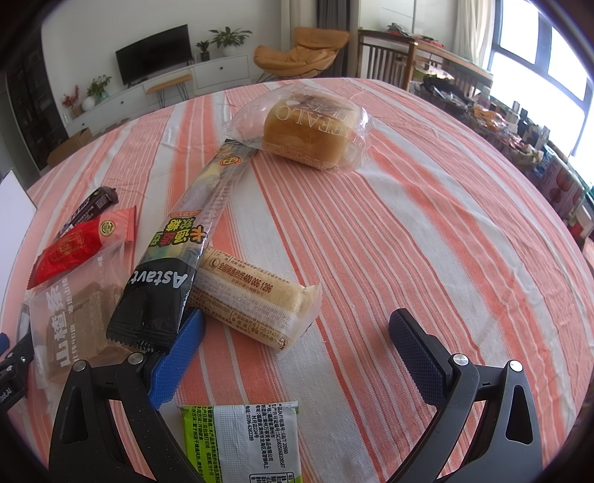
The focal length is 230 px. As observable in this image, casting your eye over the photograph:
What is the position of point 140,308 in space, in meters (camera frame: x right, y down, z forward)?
(-0.072, 0.029, 0.086)

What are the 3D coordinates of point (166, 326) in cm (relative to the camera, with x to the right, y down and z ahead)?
(-5.4, 3.4, 8.2)

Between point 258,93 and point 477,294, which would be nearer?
point 477,294

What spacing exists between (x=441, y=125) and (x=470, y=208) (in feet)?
0.717

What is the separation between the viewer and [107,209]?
17.0 centimetres

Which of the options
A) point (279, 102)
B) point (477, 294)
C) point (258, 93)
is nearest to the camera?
point (477, 294)

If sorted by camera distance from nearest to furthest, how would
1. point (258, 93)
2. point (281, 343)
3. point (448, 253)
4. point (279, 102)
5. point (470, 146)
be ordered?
point (281, 343) < point (448, 253) < point (279, 102) < point (470, 146) < point (258, 93)

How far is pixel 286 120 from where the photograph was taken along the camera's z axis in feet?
0.527

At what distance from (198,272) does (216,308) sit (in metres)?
0.023

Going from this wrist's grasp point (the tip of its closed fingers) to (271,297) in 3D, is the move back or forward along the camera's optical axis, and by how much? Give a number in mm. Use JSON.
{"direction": "back", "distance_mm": 28}

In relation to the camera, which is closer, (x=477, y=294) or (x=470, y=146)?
(x=477, y=294)

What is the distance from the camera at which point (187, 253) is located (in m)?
0.108

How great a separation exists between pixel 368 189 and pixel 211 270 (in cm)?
13.2

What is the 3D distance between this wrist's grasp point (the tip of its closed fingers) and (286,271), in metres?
0.023

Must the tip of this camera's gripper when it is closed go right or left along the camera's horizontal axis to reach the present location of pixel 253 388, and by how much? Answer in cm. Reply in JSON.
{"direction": "left", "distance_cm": 2.0}

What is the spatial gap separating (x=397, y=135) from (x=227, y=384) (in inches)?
11.68

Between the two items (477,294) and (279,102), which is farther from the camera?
(279,102)

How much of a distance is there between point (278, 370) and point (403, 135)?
28.4cm

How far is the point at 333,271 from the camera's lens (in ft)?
0.429

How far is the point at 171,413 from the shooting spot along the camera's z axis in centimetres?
8.0

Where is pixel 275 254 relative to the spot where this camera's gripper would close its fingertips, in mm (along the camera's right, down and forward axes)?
(-12, -31, 9)

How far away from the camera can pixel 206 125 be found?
0.263 meters

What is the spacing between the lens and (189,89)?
1.833m

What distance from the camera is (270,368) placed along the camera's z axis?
0.099m

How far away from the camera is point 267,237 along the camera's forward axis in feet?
0.479

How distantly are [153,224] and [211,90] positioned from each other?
2570 millimetres

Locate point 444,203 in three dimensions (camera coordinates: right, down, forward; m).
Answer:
(0.131, -0.037, 0.165)
